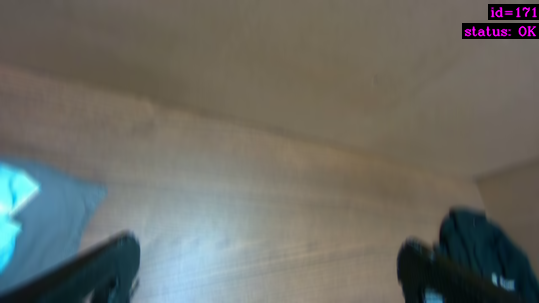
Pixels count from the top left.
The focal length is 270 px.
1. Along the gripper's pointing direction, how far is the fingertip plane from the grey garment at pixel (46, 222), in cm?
17.8cm.
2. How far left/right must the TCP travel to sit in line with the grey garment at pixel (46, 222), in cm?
26.3cm left.
